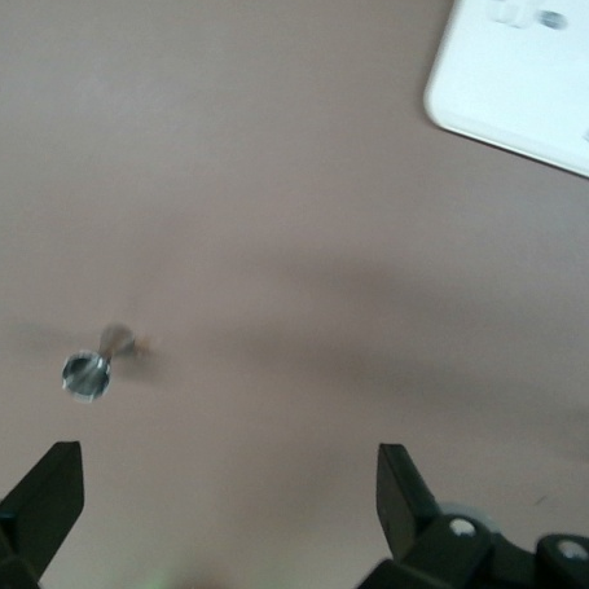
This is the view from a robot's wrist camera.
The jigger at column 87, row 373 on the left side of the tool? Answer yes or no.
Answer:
yes
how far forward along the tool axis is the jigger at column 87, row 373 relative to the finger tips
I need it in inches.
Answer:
12.8 inches in the pointing direction.
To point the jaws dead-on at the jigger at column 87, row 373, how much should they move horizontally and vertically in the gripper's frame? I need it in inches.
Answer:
Go 6.4 inches left and 2.2 inches down.
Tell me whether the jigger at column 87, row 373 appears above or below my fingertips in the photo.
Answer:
In the photo, the jigger at column 87, row 373 is above the fingertips.
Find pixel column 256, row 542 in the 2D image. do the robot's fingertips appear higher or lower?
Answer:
The robot's fingertips are higher in the 2D image.
